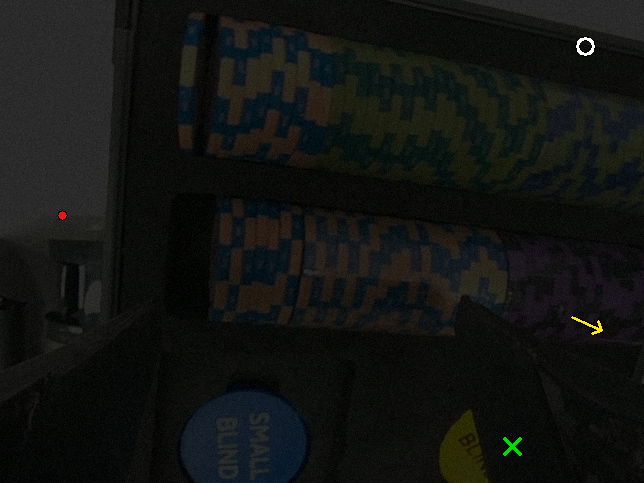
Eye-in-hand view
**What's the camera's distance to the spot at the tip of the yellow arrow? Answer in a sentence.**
The camera sees the spot at the tip of the yellow arrow at a depth of 17.9 cm.

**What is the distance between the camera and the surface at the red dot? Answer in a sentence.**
From where the picture was taken, the surface at the red dot is about 20.0 cm away.

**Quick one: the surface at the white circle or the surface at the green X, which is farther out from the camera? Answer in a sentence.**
Of the surface at the green X and the surface at the white circle, the more distant from the viewpoint is the surface at the white circle.

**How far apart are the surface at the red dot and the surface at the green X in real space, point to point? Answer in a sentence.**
Between the surface at the red dot and the surface at the green X, the distance is 17.6 cm.

